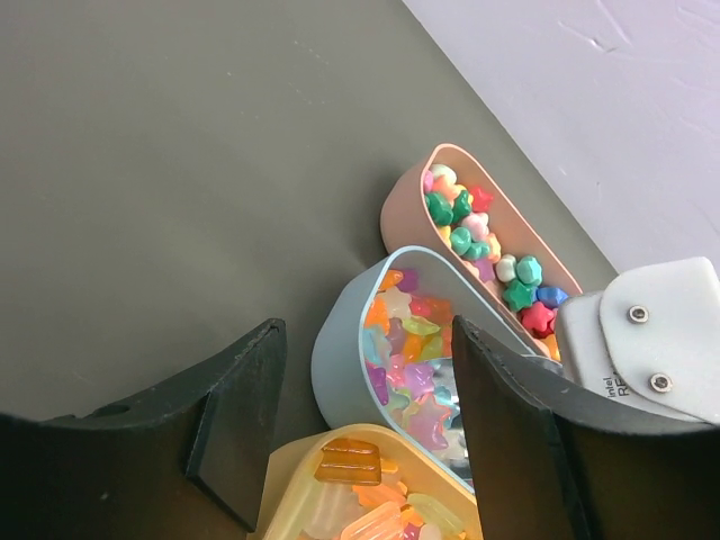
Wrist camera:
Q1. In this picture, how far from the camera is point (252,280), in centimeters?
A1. 20.4 cm.

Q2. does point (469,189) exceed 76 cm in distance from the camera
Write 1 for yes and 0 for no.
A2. 0

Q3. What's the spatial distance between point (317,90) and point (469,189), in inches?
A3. 5.0 in.

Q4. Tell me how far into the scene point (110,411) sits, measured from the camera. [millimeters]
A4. 72 mm.

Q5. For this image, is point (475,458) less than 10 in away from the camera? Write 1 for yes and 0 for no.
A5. 1

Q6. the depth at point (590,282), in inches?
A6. 19.1 in.

